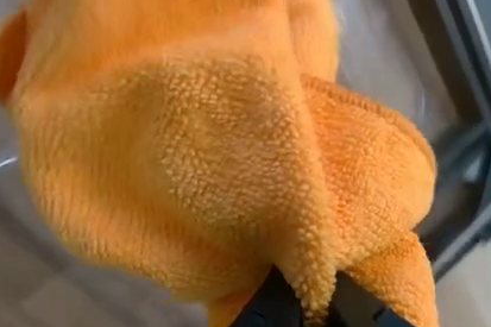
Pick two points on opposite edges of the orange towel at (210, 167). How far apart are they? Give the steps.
Real size ≈ 11.0 cm
Endpoints: (23, 167), (434, 167)
Size in pixels = 434 − 23 = 411 px
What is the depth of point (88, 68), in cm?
10.5
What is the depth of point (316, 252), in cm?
8.3
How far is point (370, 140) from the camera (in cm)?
9.9
